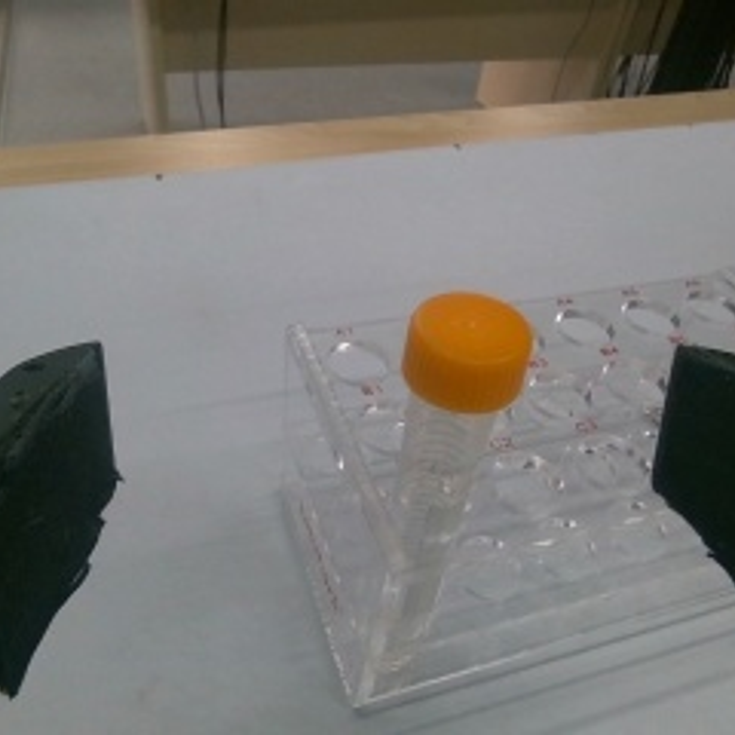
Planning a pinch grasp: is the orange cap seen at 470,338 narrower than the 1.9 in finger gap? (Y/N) Y.
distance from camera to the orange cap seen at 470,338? 110 mm.
